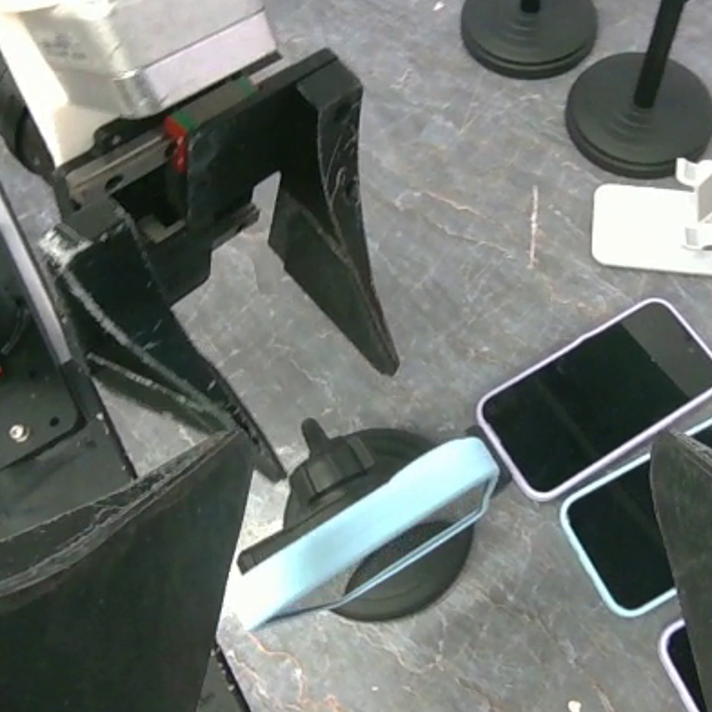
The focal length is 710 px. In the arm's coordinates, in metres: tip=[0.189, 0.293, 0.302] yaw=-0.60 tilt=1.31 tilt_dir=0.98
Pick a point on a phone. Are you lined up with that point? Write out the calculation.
Phone: at (596, 400)
Going straight down, the gripper lands at: (453, 483)
Offset right in the image: about 0.082 m
Offset up in the image: about 0.116 m
Image right, in the arm's axes = (cos(yaw), sin(yaw)) = (cos(-0.60), sin(-0.60)) = (0.825, -0.565)
Image up, in the arm's axes = (-sin(yaw), cos(yaw)) = (0.565, 0.825)
Move = offset right * image right + offset up * image up = 0.082 * (0.825, -0.565) + 0.116 * (0.565, 0.825) = (0.133, 0.049) m
New position = tip + move = (0.189, 0.293) + (0.133, 0.049) = (0.322, 0.342) m
Distance to move = sqrt(0.133^2 + 0.049^2) = 0.142 m
Lined up (within 0.02 m)? 0.142 >= 0.02, so no
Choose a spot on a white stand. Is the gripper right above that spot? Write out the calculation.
White stand: at (702, 229)
Going straight down, the gripper lands at: (453, 483)
Offset right in the image: about 0.153 m
Offset up in the image: about 0.219 m
Image right, in the arm's axes = (cos(yaw), sin(yaw)) = (cos(-0.60), sin(-0.60)) = (0.825, -0.565)
Image up, in the arm's axes = (-sin(yaw), cos(yaw)) = (0.565, 0.825)
Move = offset right * image right + offset up * image up = 0.153 * (0.825, -0.565) + 0.219 * (0.565, 0.825) = (0.250, 0.094) m
New position = tip + move = (0.189, 0.293) + (0.250, 0.094) = (0.439, 0.387) m
Distance to move = sqrt(0.250^2 + 0.094^2) = 0.267 m
Lined up (within 0.02 m)? 0.267 >= 0.02, so no
